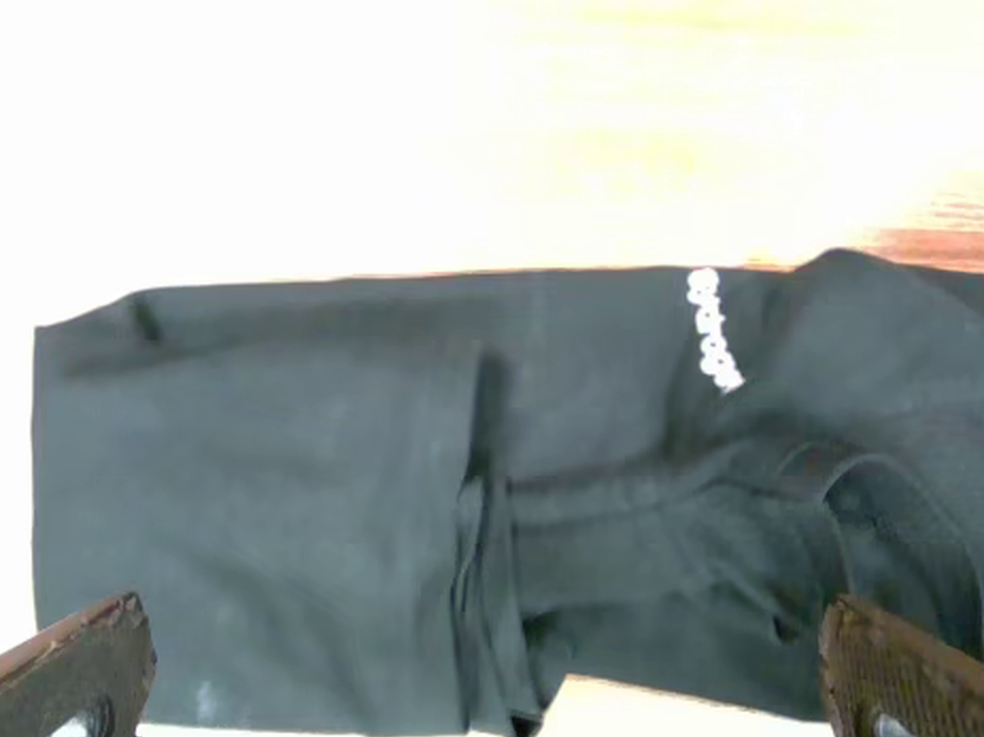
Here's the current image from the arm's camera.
aim check on the garment at column 430, row 491, tolerance 0.03 metres
(yes/no) No.
